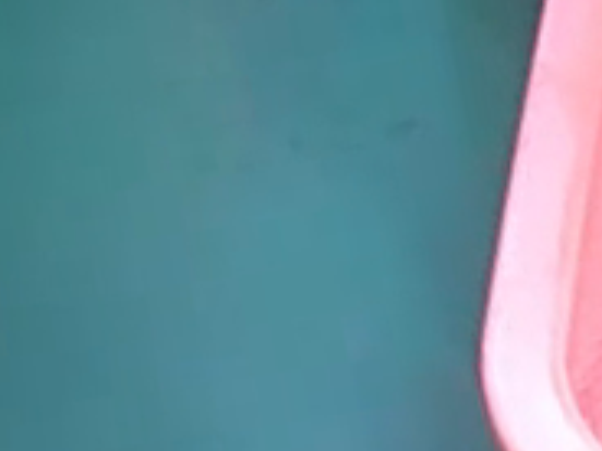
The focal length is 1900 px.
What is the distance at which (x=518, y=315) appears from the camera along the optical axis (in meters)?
0.303

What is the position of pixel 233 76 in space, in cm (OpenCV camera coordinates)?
(-1.6, -3.5, 44.8)

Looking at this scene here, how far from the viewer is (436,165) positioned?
1.394 ft

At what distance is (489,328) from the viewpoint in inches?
11.91

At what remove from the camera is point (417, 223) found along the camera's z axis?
0.410 m

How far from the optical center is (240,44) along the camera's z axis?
0.455 metres

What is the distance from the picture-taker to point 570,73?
1.113 feet

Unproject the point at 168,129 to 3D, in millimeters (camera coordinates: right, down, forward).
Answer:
(-31, -22, 440)

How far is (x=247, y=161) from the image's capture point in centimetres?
43.3

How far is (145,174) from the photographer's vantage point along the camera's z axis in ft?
1.414

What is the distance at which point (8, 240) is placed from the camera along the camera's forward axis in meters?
0.423
